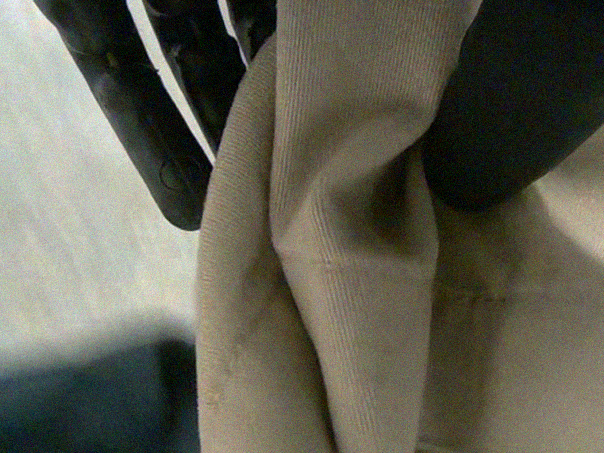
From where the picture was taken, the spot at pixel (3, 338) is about 61.1cm away.
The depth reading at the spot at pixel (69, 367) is 31.3cm.
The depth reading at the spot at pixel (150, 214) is 65.0cm.
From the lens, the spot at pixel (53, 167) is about 61.9cm away.
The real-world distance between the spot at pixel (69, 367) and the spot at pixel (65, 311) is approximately 34.5cm.
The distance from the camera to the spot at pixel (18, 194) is 60.9cm.
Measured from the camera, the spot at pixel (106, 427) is 30.5cm away.
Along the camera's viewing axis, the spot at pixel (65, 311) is 62.8cm out.
